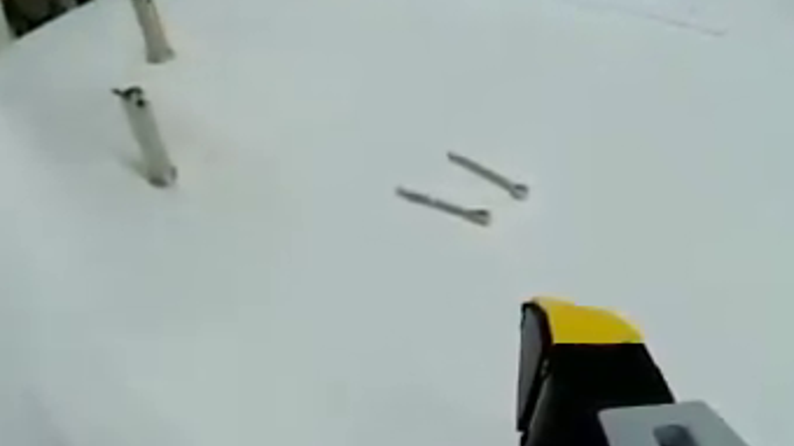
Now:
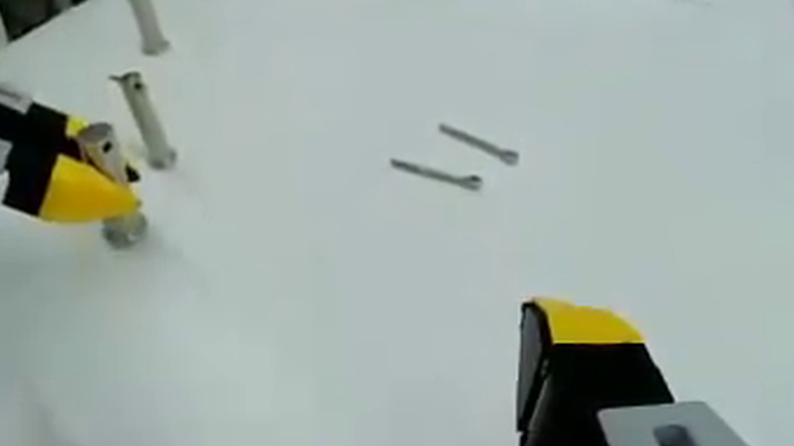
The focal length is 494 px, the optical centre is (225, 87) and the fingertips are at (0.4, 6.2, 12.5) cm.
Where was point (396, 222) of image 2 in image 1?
[401, 254]
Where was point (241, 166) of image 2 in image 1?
[245, 186]
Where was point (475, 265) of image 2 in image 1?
[480, 297]
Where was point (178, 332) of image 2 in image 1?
[176, 352]
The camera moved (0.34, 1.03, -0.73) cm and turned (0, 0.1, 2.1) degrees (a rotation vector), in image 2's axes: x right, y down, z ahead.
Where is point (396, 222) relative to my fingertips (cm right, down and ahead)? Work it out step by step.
Same point in image 1: (401, 254)
Lens distortion: too large to triangulate
Depth ~ 22.0 cm
Right of the camera ~ 8.2 cm
Down from the camera ~ 6.5 cm
Offset = (right, down, depth) - fingertips = (8.2, 6.5, 22.0) - (0.4, 6.2, 12.5) = (7.8, 0.3, 9.5) cm
Is that point where the fingertips would close? no
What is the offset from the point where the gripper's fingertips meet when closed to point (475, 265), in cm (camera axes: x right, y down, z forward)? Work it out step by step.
Same point in image 1: (480, 297)
Lens distortion: too large to triangulate
Depth ~ 18.6 cm
Right of the camera ~ 10.9 cm
Down from the camera ~ 7.8 cm
Offset = (right, down, depth) - fingertips = (10.9, 7.8, 18.6) - (0.4, 6.2, 12.5) = (10.5, 1.6, 6.1) cm
Is that point where the fingertips would close? no
